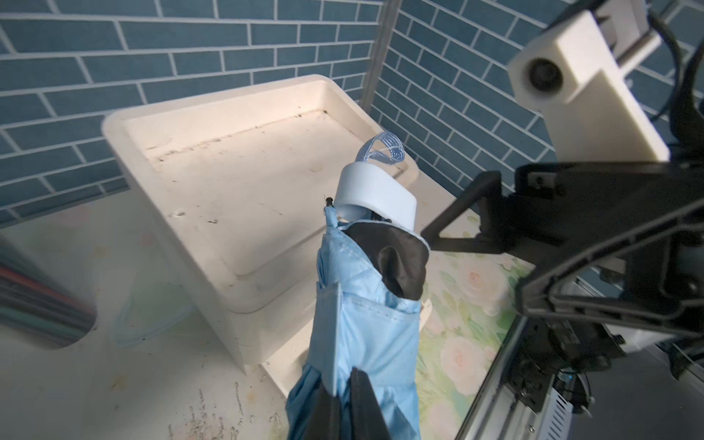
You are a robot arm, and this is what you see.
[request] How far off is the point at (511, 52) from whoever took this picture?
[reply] about 55.4 cm
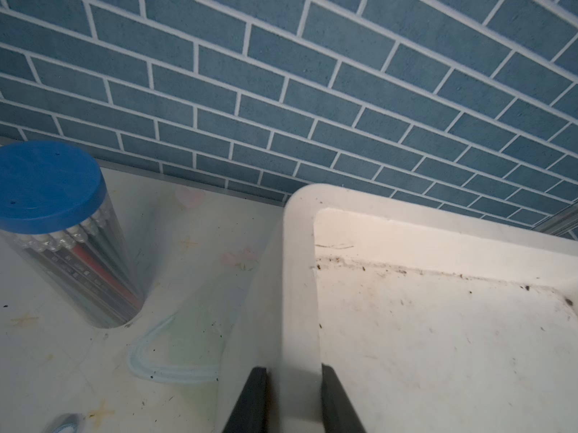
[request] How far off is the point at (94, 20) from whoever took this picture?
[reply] about 30.7 cm
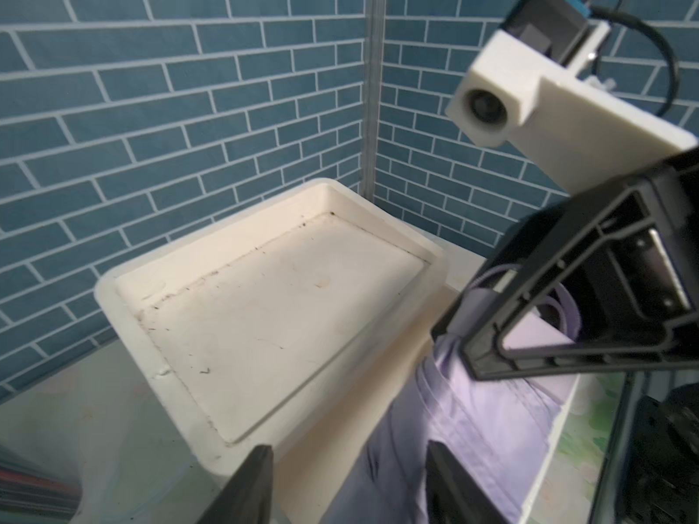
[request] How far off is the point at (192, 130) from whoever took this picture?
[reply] about 51.3 cm
